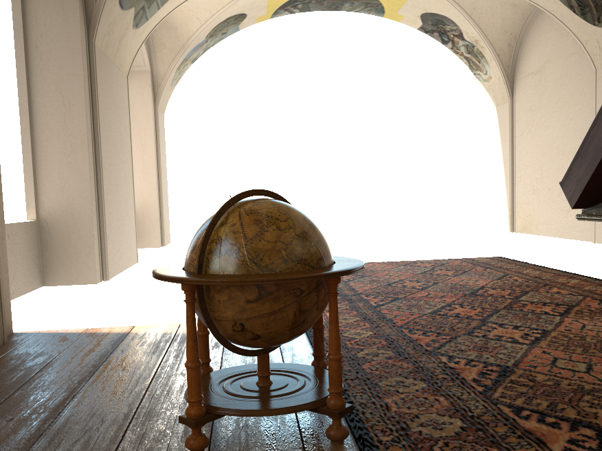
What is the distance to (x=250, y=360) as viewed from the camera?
518cm

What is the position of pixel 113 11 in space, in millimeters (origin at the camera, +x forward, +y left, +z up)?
(11210, 3411, 3884)

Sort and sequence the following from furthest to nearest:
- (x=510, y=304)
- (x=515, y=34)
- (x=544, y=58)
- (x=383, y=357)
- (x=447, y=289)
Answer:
(x=515, y=34) → (x=544, y=58) → (x=447, y=289) → (x=510, y=304) → (x=383, y=357)

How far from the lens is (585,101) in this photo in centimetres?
1547

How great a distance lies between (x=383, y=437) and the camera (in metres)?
3.37

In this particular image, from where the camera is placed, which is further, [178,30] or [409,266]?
[178,30]

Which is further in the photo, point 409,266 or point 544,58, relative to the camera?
point 544,58

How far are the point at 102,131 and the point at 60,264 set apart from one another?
2.51 metres

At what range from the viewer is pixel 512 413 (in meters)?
3.67

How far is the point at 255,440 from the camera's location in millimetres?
3455

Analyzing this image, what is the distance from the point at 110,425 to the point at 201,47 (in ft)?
56.1

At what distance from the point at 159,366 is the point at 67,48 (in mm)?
7171

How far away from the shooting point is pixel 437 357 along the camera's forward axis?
498 cm

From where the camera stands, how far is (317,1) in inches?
762

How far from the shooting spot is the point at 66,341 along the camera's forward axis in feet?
20.2

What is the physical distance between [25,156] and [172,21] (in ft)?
27.8

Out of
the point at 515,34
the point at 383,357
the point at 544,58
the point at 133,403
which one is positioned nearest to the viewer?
the point at 133,403

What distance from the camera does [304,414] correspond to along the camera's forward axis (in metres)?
3.84

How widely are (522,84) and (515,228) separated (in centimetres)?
447

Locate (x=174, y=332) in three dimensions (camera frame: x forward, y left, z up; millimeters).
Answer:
(6402, 1333, -1134)

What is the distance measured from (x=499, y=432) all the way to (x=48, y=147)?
29.9 feet

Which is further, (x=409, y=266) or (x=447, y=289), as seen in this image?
(x=409, y=266)

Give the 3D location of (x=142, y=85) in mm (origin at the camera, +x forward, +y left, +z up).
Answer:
(18072, 4655, 4111)
